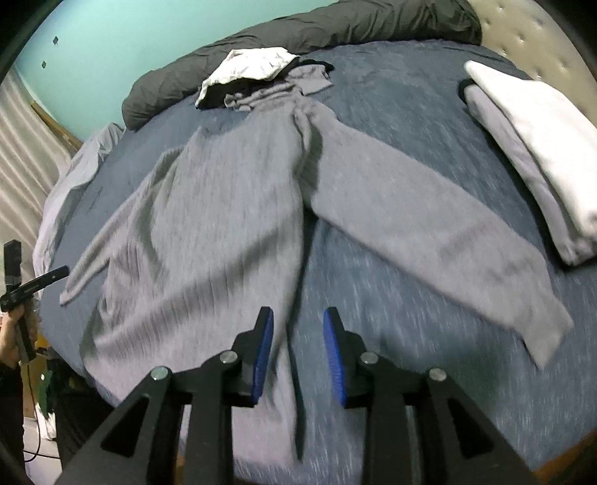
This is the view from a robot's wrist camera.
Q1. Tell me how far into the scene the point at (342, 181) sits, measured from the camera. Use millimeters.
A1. 278

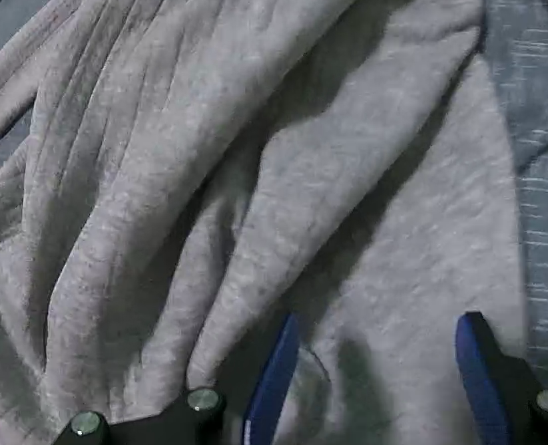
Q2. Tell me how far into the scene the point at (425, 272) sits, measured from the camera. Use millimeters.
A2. 141

